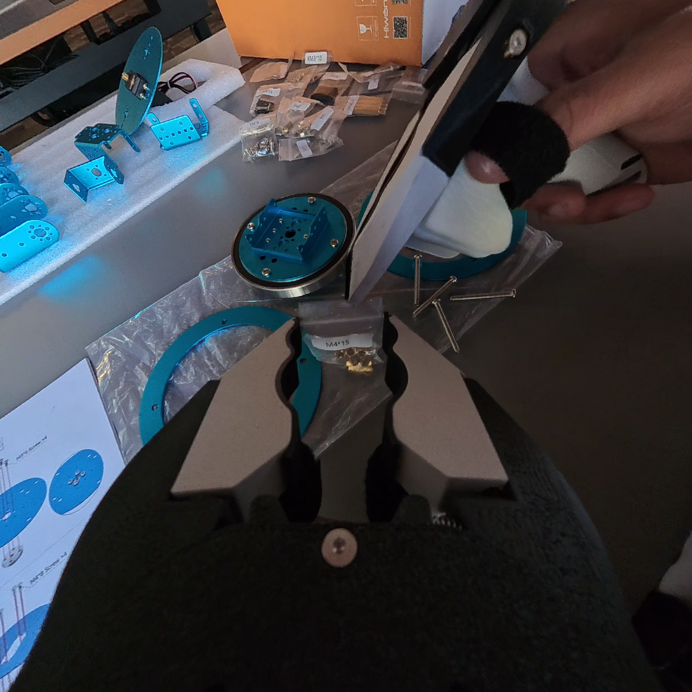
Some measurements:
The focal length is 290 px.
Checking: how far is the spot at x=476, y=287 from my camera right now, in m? 0.19 m
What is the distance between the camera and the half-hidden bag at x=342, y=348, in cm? 16 cm
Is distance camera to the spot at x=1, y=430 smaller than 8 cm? no
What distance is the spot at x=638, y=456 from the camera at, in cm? 13 cm
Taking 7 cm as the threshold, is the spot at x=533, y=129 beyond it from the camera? yes
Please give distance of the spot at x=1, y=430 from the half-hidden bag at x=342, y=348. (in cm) 25 cm
